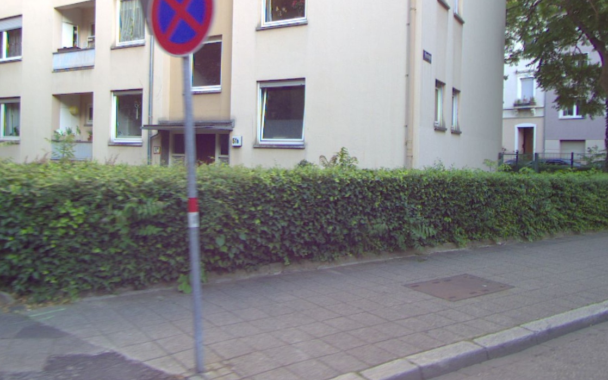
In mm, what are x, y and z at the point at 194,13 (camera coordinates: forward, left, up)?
(3384, 716, 1113)

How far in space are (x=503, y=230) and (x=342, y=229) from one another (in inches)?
127

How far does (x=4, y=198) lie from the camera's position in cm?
454

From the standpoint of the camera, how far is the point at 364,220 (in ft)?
24.5

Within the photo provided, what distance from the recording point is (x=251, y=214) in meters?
6.13

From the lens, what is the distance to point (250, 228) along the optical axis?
6.19m

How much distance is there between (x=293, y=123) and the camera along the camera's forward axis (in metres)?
15.5

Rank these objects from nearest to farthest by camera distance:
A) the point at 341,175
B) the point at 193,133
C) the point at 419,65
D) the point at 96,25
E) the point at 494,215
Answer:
the point at 341,175, the point at 494,215, the point at 419,65, the point at 193,133, the point at 96,25

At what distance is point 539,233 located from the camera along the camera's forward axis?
10.2 meters

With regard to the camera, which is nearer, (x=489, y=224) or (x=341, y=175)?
(x=341, y=175)

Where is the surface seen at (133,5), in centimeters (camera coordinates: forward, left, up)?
(352, 118, 123)

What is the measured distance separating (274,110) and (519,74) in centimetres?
3188

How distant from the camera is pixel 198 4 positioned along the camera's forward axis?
335 centimetres

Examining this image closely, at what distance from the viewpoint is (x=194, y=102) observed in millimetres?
14182

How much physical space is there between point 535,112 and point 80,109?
33.4m

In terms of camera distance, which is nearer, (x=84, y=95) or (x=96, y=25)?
(x=96, y=25)

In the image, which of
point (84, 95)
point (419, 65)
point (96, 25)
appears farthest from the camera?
point (84, 95)

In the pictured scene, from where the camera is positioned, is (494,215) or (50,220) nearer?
(50,220)

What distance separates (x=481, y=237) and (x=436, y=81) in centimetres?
492

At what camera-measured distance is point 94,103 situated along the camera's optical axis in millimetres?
15513

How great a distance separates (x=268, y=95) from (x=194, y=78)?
2902 millimetres

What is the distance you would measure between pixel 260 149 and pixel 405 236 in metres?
5.63

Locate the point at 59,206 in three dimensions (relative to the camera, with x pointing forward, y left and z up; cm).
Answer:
(478, 229, -15)
